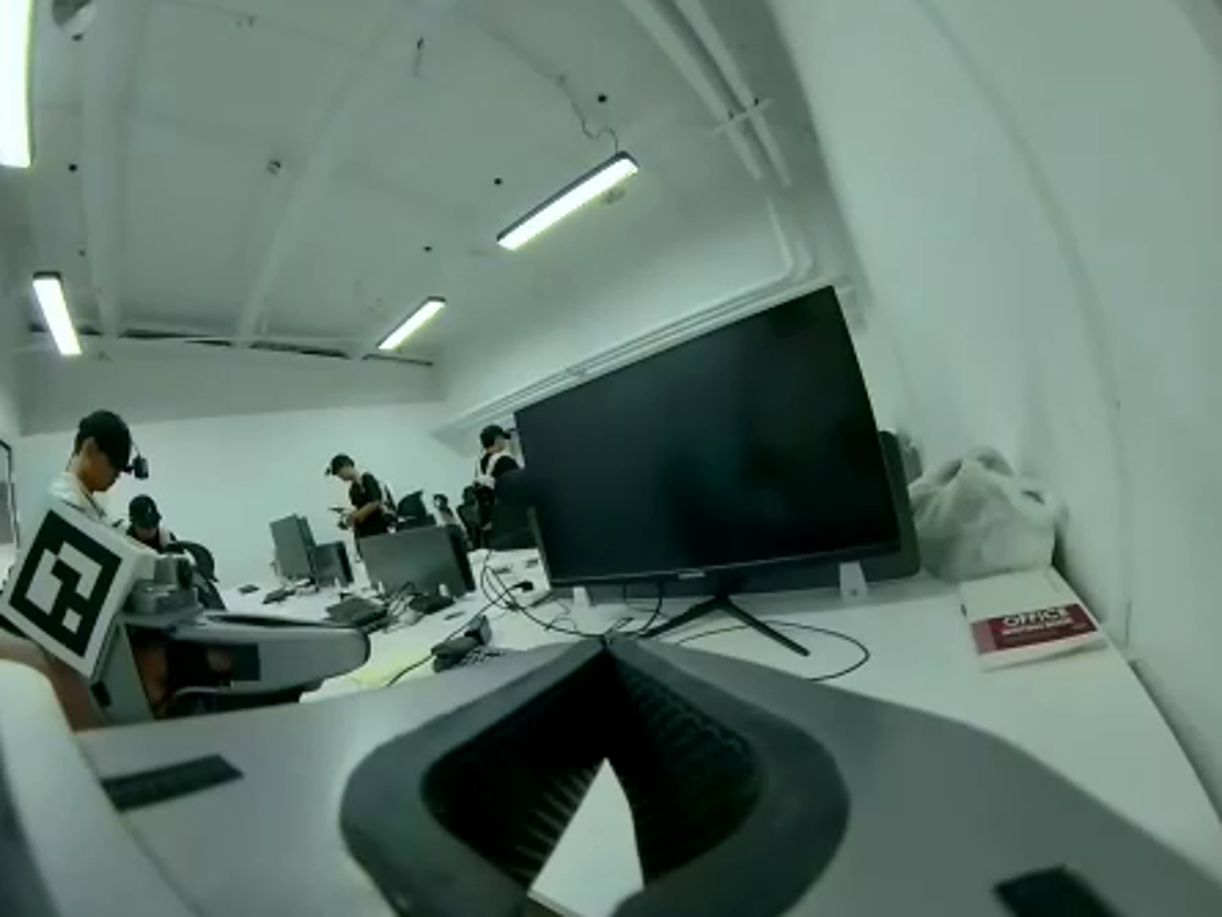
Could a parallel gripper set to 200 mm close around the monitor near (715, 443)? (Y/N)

N.

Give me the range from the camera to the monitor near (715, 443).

58.6 cm.

